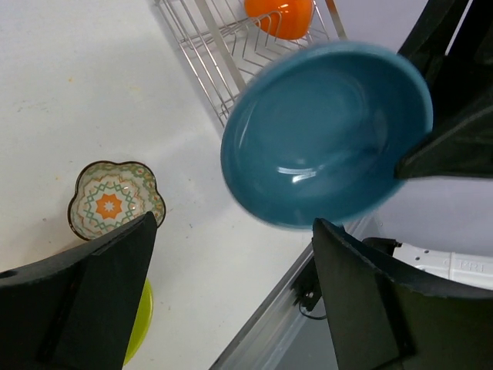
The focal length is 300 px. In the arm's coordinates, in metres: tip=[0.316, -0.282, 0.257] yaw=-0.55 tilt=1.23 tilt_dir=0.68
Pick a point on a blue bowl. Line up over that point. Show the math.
Blue bowl: pixel (319, 131)
Where the gripper would land: (87, 235)
Gap right in the image: about 0.057 m
Gap up in the image: about 0.060 m
Image right, in the arm's axes = (cos(yaw), sin(yaw)) = (cos(-0.55), sin(-0.55)) = (0.853, -0.523)
Image up, in the arm's axes = (-sin(yaw), cos(yaw)) = (0.523, 0.853)
Move = gap right * image right + gap up * image up = 0.057 * (0.853, -0.523) + 0.060 * (0.523, 0.853) = (0.080, 0.021) m
Target = tip + move = (0.316, -0.282) + (0.080, 0.021) = (0.396, -0.261) m
Length of the move = sqrt(0.080^2 + 0.021^2) = 0.083 m
Lined up to begin with (within 0.02 m)? 0.083 >= 0.02, so no
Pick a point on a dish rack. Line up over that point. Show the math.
Dish rack: pixel (225, 48)
Where the gripper would land: (87, 235)
Gap right in the image: about 0.089 m
Gap up in the image: about 0.212 m
Image right, in the arm's axes = (cos(yaw), sin(yaw)) = (cos(-0.55), sin(-0.55)) = (0.853, -0.523)
Image up, in the arm's axes = (-sin(yaw), cos(yaw)) = (0.523, 0.853)
Move = gap right * image right + gap up * image up = 0.089 * (0.853, -0.523) + 0.212 * (0.523, 0.853) = (0.187, 0.134) m
Target = tip + move = (0.316, -0.282) + (0.187, 0.134) = (0.503, -0.148) m
Length of the move = sqrt(0.187^2 + 0.134^2) = 0.230 m
Lined up to begin with (within 0.02 m)? 0.230 >= 0.02, so no
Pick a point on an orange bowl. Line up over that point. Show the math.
Orange bowl: pixel (288, 21)
Where the gripper would land: (87, 235)
Gap right in the image: about 0.219 m
Gap up in the image: about 0.333 m
Image right, in the arm's axes = (cos(yaw), sin(yaw)) = (cos(-0.55), sin(-0.55)) = (0.853, -0.523)
Image up, in the arm's axes = (-sin(yaw), cos(yaw)) = (0.523, 0.853)
Move = gap right * image right + gap up * image up = 0.219 * (0.853, -0.523) + 0.333 * (0.523, 0.853) = (0.361, 0.170) m
Target = tip + move = (0.316, -0.282) + (0.361, 0.170) = (0.677, -0.112) m
Length of the move = sqrt(0.361^2 + 0.170^2) = 0.399 m
Lined up to begin with (within 0.02 m)? 0.399 >= 0.02, so no
